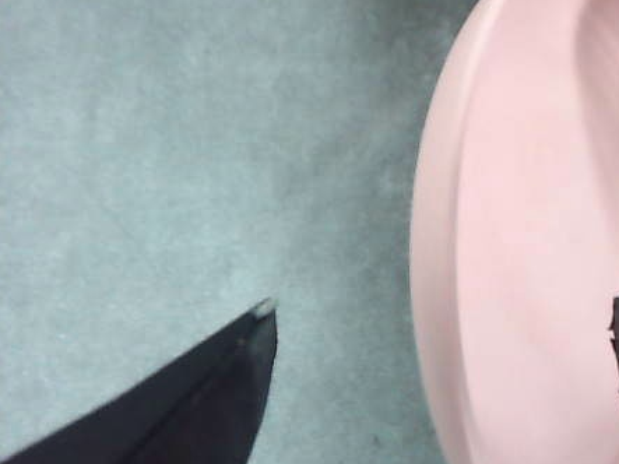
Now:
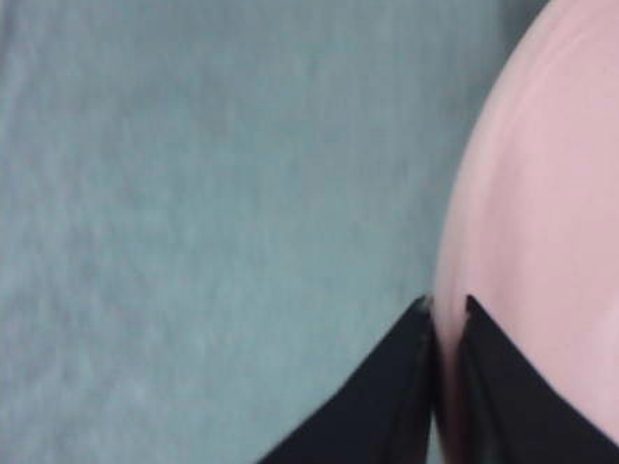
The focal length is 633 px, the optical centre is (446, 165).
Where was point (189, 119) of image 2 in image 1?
out of view
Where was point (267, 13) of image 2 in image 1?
[21, 29]
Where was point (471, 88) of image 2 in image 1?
[316, 151]
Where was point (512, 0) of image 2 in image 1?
[370, 26]
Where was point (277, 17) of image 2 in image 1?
[35, 36]
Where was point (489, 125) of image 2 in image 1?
moved
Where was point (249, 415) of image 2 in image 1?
out of view
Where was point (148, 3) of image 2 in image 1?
out of view
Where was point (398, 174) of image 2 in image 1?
[218, 268]
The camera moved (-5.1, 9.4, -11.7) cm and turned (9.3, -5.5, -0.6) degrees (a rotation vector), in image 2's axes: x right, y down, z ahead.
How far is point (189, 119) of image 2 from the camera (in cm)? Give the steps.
In image 1: out of view, so can't triangulate
Estimated depth ~ 46.0 cm
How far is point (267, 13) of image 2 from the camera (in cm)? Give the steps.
In image 1: (21, 29)
Lens distortion: small
With the camera's turn undone = (21, 29) rotated by (-9.3, 5.5, 0.6) degrees = (112, 135)
Disparity in x = 112 - 267 = -155 px
Pixels from centre = 112 - 446 = -334 px
Depth = (focal length * move right - pixels from centre * move ahead) / disparity = (633 * (-5.1) - (-334) * (-11.7)) / (-155) = (-3228.3 - 3907.8) / (-155) = -7136.1 / (-155) = 46.0 cm
